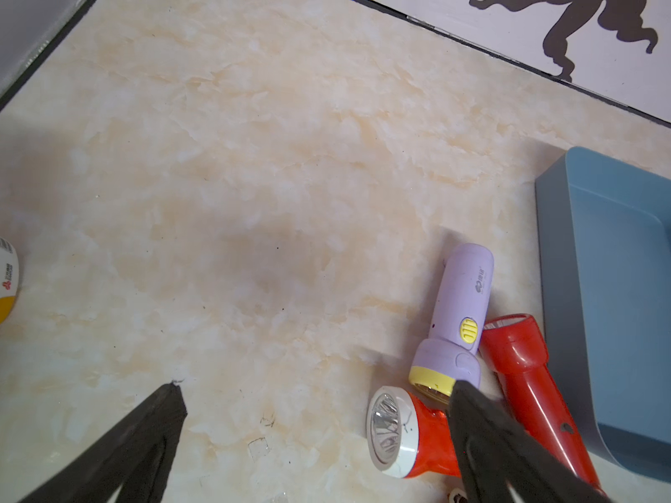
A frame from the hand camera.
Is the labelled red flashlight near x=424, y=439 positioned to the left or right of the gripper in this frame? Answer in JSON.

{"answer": "right"}

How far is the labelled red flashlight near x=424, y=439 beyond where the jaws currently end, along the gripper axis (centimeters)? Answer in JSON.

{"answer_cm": 3.8}

